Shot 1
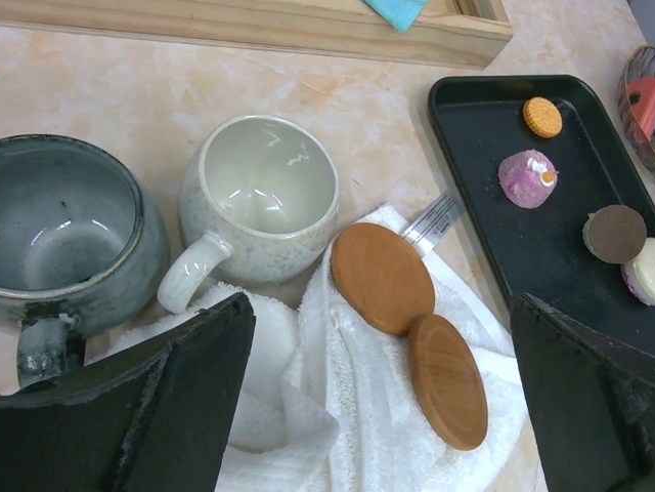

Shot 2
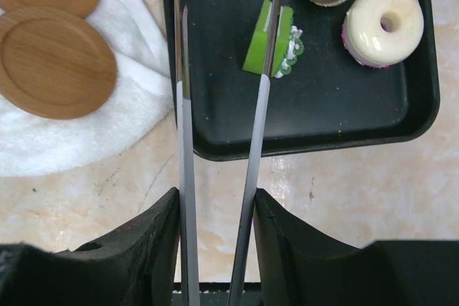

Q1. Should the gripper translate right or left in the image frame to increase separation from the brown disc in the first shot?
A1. Left

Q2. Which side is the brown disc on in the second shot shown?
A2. Left

